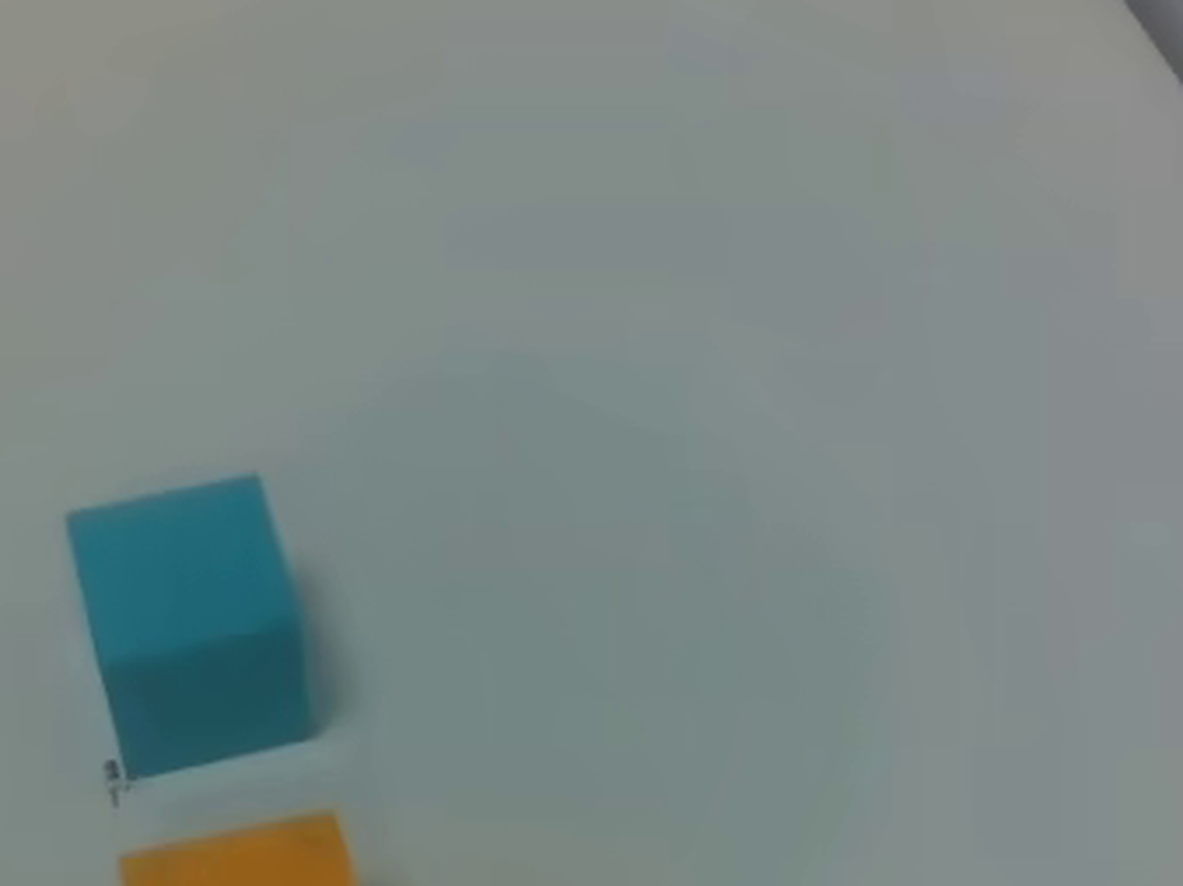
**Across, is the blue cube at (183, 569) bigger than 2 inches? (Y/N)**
N

